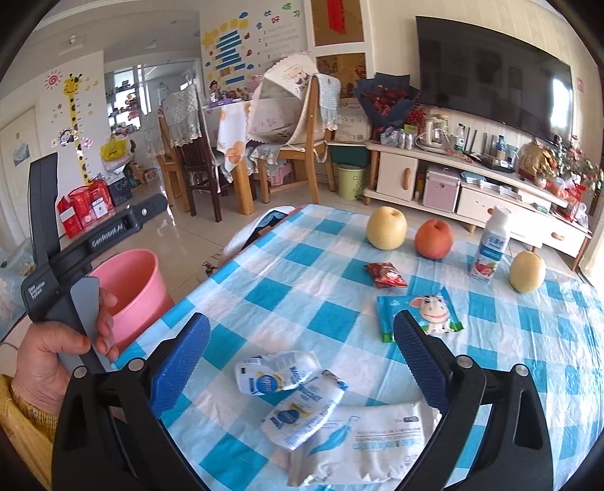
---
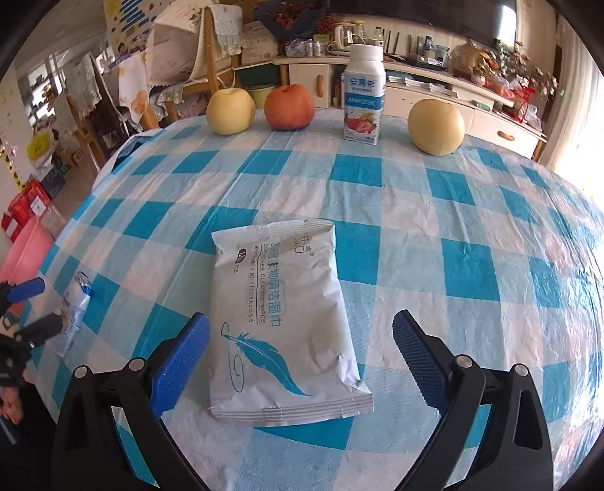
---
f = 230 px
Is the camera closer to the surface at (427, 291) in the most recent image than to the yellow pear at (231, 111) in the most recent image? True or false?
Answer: True
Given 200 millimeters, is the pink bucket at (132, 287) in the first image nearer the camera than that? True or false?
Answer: False
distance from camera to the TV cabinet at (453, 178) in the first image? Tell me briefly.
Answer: Somewhere near 1117 millimeters.
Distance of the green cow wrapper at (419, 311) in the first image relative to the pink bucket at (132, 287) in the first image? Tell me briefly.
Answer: Just about 556 millimeters.
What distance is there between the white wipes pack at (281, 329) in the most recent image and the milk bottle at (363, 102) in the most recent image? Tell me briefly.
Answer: About 264 millimeters, straight-line.
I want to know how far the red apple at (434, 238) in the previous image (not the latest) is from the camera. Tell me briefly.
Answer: Close to 369 millimeters.
